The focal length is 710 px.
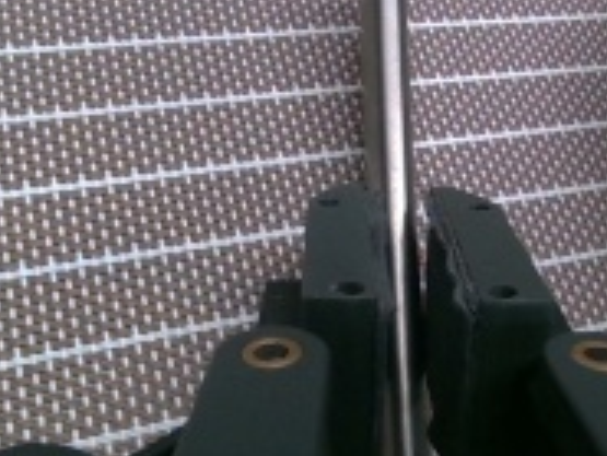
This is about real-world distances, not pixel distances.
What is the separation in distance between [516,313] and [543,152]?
64 millimetres

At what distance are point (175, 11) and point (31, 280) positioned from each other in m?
0.054

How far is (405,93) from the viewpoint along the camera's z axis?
110mm

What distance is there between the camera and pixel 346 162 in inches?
4.72

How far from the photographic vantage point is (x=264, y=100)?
0.407ft

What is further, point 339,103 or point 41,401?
point 339,103

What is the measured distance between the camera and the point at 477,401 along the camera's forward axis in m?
0.078

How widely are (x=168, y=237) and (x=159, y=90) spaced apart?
2.7cm

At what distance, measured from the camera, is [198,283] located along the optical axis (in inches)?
4.27

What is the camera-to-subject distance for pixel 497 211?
0.095 metres

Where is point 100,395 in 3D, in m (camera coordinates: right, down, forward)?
(-0.028, 0.023, 0.099)

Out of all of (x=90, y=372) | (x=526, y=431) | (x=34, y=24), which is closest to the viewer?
(x=526, y=431)

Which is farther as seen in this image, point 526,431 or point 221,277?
point 221,277

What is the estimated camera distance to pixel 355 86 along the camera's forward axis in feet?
0.423

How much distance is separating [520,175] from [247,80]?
5.1cm

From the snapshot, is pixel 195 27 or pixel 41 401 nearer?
pixel 41 401

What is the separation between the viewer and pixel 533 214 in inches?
4.90

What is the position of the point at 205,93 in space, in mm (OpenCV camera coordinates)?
(-16, -23, 122)

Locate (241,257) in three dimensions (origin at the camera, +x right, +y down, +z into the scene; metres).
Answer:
(-0.009, 0.005, 0.111)

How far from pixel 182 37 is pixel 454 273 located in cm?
6.9

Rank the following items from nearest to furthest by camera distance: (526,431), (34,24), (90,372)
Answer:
(526,431) → (90,372) → (34,24)

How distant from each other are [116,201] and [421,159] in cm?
5.2

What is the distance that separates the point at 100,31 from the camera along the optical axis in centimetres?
12.4
